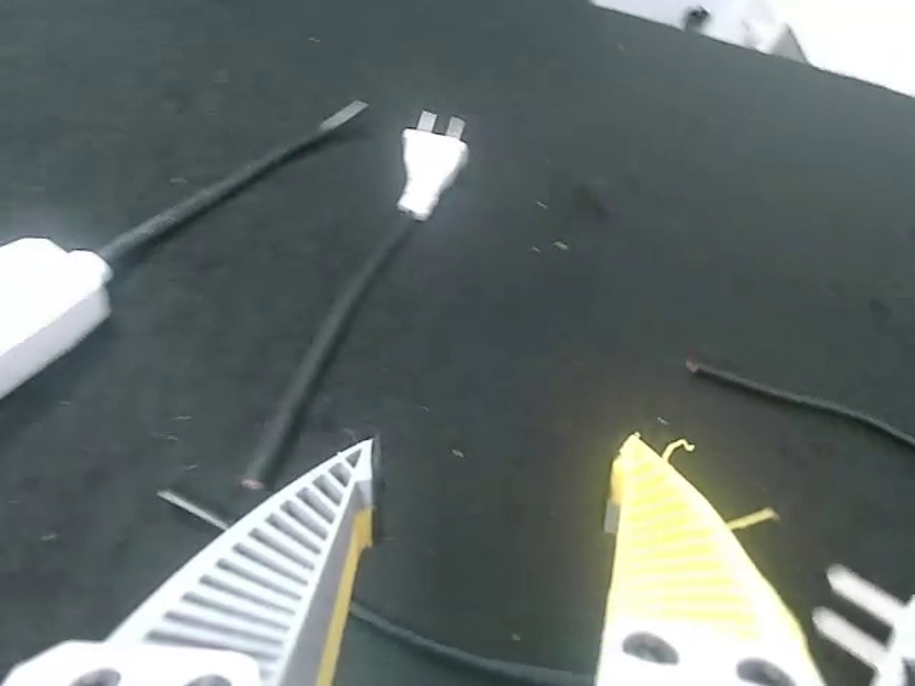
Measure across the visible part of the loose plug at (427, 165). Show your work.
Actual size ≈ 2.6 cm
Edge pixels: (404, 164), (461, 168)
Size in pixels = √((461 − 404)² + (168 − 164)²) = 57 px
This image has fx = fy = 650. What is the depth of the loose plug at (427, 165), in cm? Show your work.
Depth = focal length × actual size ÷ size in pixels = 650 × 2.6 ÷ 57 = 29.6 cm
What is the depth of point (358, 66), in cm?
31.6
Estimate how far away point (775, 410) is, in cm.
25.4
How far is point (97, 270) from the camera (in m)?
0.21
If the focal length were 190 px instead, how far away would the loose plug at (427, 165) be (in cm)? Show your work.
Depth = focal length × actual size ÷ size in pixels = 190 × 2.6 ÷ 57 = 8.7 cm
